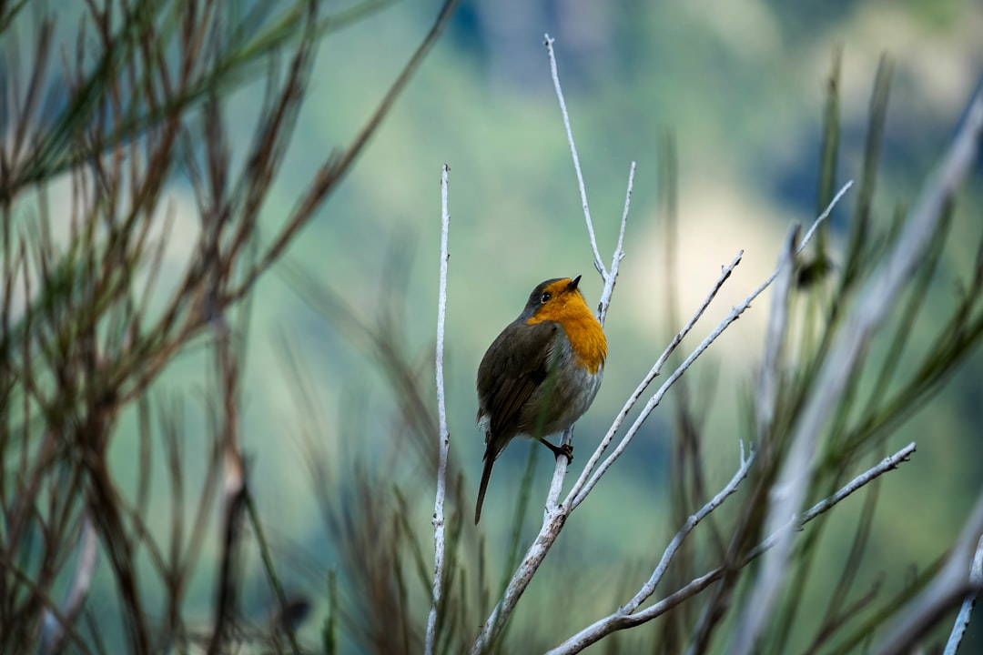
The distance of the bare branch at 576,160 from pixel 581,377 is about 28 centimeters.
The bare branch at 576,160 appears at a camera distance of 61 centimeters.
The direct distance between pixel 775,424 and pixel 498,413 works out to 45 centimeters.
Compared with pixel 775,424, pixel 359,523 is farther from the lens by 16 centimeters.
